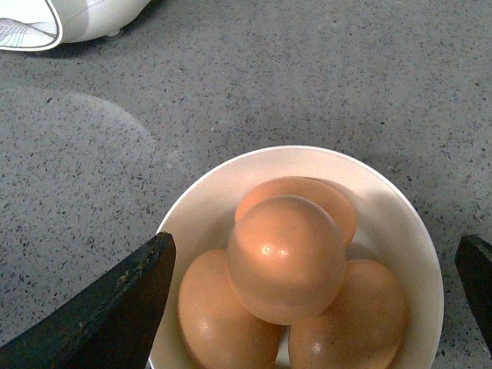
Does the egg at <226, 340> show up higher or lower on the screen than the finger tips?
Lower
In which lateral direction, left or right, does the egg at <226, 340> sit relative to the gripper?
Left
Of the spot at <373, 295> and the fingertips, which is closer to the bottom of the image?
The spot at <373, 295>
